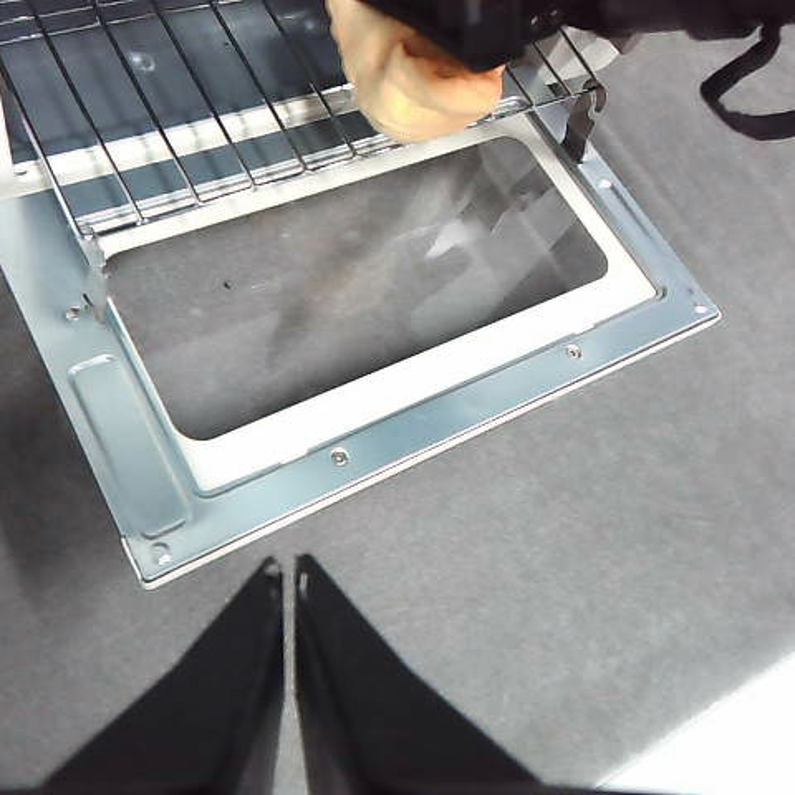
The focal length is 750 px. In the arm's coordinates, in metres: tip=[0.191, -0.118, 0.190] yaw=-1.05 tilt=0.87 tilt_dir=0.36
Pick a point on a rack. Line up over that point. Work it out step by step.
Rack: at (254, 90)
Going straight down, the gripper lands at: (208, 686)
Gap right in the image ≈ 0.006 m
Gap up in the image ≈ 0.276 m
Image right, in the arm's axes = (cos(yaw), sin(yaw)) = (cos(-1.05), sin(-1.05)) = (0.498, -0.867)
Image up, in the arm's axes = (-sin(yaw), cos(yaw)) = (0.867, 0.498)
Move = gap right × image right + gap up × image up = 0.006 × (0.498, -0.867) + 0.276 × (0.867, 0.498) = (0.242, 0.132) m
Goal = tip + move = (0.191, -0.118) + (0.242, 0.132) = (0.433, 0.014) m
Length of the move = √(0.242² + 0.132²) = 0.276 m
Lined up to begin with (within 0.02 m)? 0.276 ≥ 0.02, so no
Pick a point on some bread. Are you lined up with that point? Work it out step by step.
Bread: at (416, 91)
Going straight down, the gripper lands at: (208, 686)
Gap right in the image ≈ 0.059 m
Gap up in the image ≈ 0.195 m
Image right, in the arm's axes = (cos(yaw), sin(yaw)) = (cos(-1.05), sin(-1.05)) = (0.498, -0.867)
Image up, in the arm's axes = (-sin(yaw), cos(yaw)) = (0.867, 0.498)
Move = gap right × image right + gap up × image up = 0.059 × (0.498, -0.867) + 0.195 × (0.867, 0.498) = (0.198, 0.046) m
Goal = tip + move = (0.191, -0.118) + (0.198, 0.046) = (0.389, -0.072) m
Length of the move = √(0.198² + 0.046²) = 0.203 m
Lined up (within 0.02 m)? 0.203 ≥ 0.02, so no
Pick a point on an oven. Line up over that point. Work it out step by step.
Oven: at (280, 302)
Going straight down, the gripper lands at: (208, 686)
Gap right in the image ≈ 0.025 m
Gap up in the image ≈ 0.171 m
Image right, in the arm's axes = (cos(yaw), sin(yaw)) = (cos(-1.05), sin(-1.05)) = (0.498, -0.867)
Image up, in the arm's axes = (-sin(yaw), cos(yaw)) = (0.867, 0.498)
Move = gap right × image right + gap up × image up = 0.025 × (0.498, -0.867) + 0.171 × (0.867, 0.498) = (0.161, 0.063) m
Goal = tip + move = (0.191, -0.118) + (0.161, 0.063) = (0.352, -0.055) m
Length of the move = √(0.161² + 0.063²) = 0.173 m
Lined up to begin with (within 0.02 m)? 0.173 ≥ 0.02, so no
